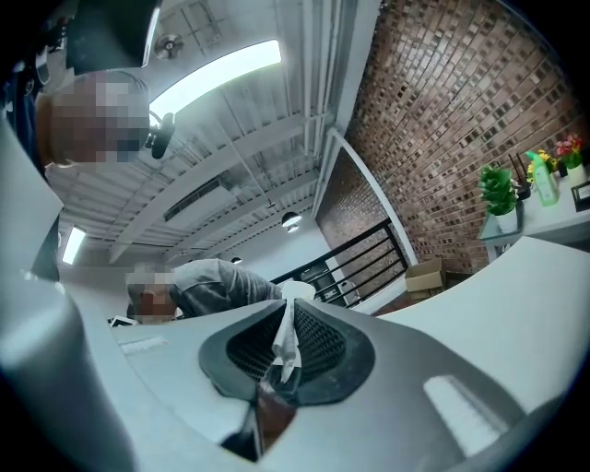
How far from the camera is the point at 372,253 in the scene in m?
2.52

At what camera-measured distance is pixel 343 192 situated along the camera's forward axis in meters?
2.58

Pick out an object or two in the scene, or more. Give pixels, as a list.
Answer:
- tissue (281,346)

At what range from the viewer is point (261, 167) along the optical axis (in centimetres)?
231.8

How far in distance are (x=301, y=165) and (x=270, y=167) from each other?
76.7 centimetres

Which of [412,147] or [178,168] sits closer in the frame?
[412,147]

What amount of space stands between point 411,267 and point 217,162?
272.0 centimetres

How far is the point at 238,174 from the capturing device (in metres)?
2.24

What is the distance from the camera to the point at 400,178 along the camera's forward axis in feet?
3.99

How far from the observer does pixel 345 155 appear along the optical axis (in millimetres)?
1924

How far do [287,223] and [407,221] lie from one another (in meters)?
2.19

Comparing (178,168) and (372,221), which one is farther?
(372,221)

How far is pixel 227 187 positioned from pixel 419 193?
2.56 metres

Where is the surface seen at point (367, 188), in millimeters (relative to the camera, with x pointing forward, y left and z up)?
(1852, -1070, 655)

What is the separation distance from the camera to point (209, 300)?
0.45 m

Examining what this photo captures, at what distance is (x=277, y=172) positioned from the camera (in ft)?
8.86

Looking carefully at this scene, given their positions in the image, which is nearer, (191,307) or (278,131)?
(191,307)

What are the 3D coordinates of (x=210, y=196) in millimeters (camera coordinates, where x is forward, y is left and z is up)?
(2002, 1340, 584)
